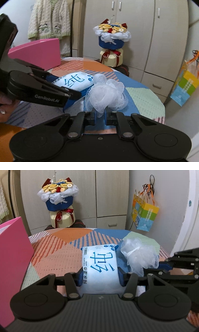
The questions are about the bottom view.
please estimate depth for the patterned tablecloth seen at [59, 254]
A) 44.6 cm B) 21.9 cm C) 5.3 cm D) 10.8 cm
B
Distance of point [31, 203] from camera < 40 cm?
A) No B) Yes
A
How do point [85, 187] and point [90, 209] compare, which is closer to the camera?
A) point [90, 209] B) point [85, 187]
B
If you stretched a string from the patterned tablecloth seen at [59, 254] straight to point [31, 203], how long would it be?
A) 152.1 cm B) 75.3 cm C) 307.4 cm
B
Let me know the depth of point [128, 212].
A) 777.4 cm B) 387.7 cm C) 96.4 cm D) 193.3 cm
C
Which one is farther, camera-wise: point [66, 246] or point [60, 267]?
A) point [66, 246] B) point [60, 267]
A
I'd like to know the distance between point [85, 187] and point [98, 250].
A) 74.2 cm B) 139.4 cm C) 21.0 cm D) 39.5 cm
A
